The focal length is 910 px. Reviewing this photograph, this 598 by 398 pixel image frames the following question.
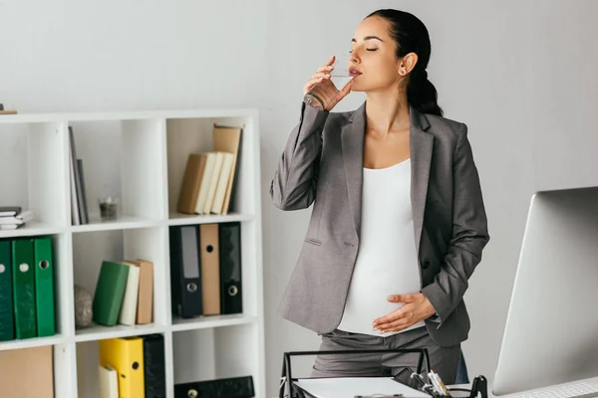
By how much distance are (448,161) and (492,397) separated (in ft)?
2.05

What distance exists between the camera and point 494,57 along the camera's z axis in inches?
164

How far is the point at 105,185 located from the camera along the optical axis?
11.0 ft

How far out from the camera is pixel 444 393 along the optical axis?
1.72 metres

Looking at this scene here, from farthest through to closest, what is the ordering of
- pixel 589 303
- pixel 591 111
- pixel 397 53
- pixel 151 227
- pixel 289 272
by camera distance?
pixel 591 111 > pixel 289 272 > pixel 151 227 > pixel 397 53 > pixel 589 303

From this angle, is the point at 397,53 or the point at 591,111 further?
the point at 591,111

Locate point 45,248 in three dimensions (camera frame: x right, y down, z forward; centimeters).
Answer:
(-83, 16, 297)

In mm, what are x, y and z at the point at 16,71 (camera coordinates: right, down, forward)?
(-989, -448, 3178)

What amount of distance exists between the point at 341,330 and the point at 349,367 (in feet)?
0.40

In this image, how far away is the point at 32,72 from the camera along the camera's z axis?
3.20 m

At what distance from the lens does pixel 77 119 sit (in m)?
2.94

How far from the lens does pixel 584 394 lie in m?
1.90

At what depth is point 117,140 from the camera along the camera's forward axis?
3357 mm

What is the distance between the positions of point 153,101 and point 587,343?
6.99 ft

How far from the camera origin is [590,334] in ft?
5.50

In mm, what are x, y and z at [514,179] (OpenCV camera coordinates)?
(1015, -91, 4270)

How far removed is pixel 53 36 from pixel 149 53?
361 millimetres

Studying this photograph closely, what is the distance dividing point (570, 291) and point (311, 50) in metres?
2.26

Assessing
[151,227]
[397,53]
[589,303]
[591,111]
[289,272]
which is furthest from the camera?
[591,111]

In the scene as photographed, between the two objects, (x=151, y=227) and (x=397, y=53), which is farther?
(x=151, y=227)

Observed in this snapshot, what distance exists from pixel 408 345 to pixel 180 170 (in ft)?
4.58

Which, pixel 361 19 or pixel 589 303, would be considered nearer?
pixel 589 303

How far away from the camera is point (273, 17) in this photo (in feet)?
11.9
